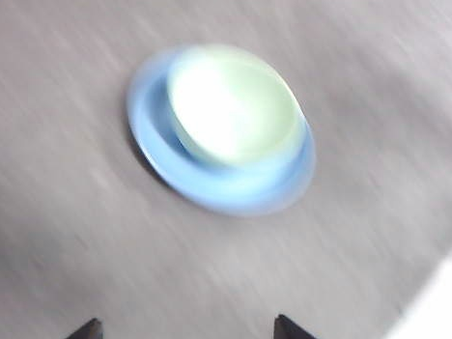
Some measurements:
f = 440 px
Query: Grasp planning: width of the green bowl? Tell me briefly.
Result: 126 millimetres, roughly.
